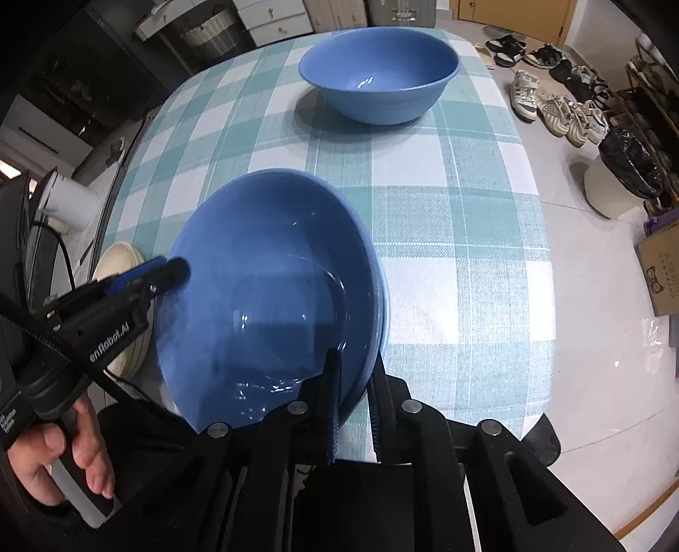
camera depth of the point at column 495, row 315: 20.7 cm
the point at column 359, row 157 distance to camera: 25.4 cm
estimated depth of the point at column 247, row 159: 28.1 cm
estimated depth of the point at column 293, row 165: 26.7 cm
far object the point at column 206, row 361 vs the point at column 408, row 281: The point at column 408, row 281
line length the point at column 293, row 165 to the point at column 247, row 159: 7.2 cm
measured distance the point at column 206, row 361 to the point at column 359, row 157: 24.6 cm
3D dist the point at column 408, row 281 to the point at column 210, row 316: 16.9 cm
